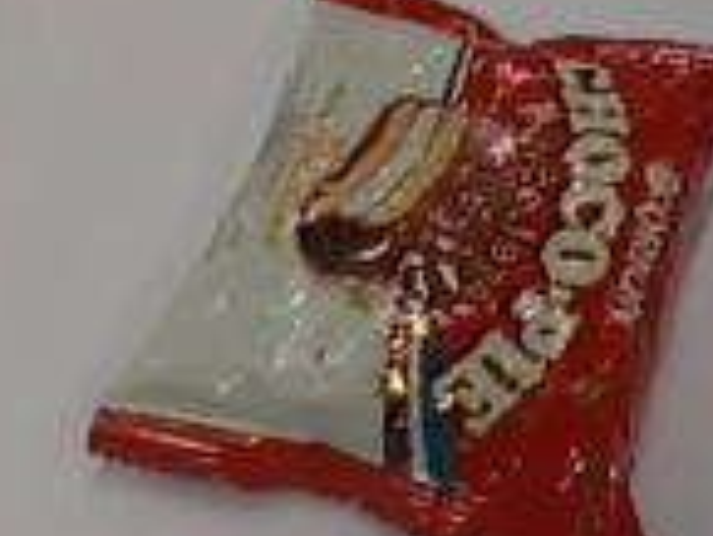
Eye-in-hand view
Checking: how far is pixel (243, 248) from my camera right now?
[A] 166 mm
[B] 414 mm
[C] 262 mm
C
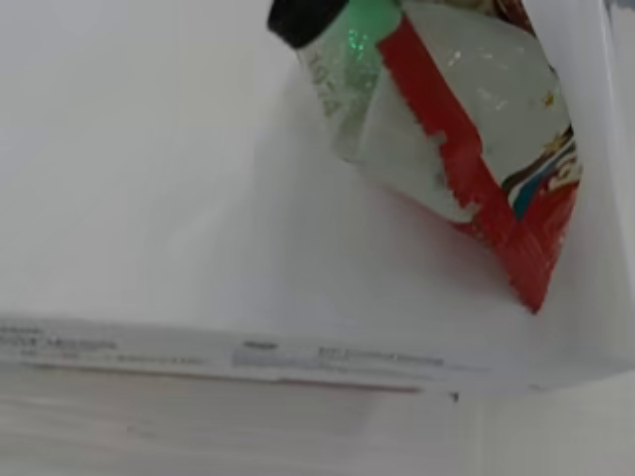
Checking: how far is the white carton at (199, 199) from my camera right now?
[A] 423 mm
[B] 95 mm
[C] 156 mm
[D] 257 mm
C
